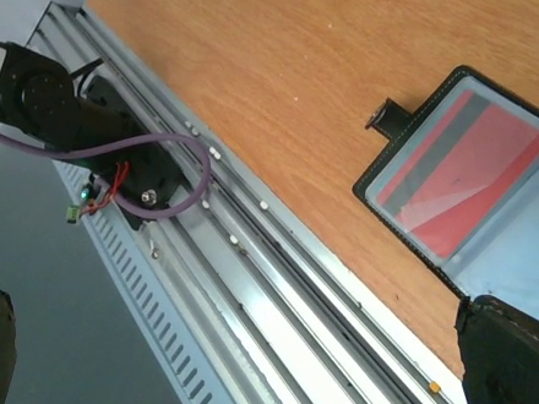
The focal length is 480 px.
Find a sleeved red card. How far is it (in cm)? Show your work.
Pixel: (478, 151)
Edges: (407, 232), (510, 113)
Span in pixels = sqrt((510 - 407)^2 + (232 - 113)^2) = 157 px
True span: about 8.6 cm
Depth = focal length * true span / span in pixels = 480 * 8.6 / 157 = 26.3 cm
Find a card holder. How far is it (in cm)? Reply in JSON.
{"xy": [508, 203], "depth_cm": 24.9}
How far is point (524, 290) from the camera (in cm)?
23.5
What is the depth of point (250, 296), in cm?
34.9
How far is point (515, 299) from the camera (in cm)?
23.7
